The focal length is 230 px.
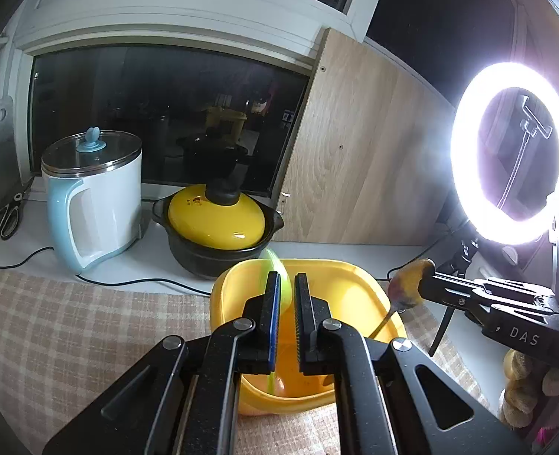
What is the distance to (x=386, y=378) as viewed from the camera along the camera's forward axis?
6.1 centimetres

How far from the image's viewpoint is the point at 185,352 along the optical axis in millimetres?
65

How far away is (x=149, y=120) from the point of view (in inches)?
13.80

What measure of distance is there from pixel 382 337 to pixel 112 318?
29.2cm

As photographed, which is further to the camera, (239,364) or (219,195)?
(219,195)

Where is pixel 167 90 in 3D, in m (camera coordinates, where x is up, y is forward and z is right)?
(0.248, 0.328, -0.207)

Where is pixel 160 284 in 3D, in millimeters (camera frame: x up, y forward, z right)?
(-78, 276, -163)

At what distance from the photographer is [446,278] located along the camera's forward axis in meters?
0.13

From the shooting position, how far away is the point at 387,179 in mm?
456

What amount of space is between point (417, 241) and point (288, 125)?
1.712 ft

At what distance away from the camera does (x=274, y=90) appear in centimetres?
38.7

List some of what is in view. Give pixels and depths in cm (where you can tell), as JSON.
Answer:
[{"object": "yellow tub", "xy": [363, 284], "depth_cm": 19.8}, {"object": "ring light", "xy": [515, 154]}, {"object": "green plastic spoon", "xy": [285, 280]}, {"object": "yellow lid", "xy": [216, 225], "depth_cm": 27.8}, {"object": "checked cloth", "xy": [81, 321]}, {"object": "white-blue kettle", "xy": [94, 195], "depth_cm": 20.4}]

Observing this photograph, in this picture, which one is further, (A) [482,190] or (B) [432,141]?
(B) [432,141]

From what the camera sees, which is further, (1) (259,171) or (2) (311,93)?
(1) (259,171)

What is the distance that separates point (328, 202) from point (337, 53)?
11.02 inches

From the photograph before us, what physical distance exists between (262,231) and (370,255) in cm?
31.1

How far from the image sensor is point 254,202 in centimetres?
36.1

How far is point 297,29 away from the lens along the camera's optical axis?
0.27m
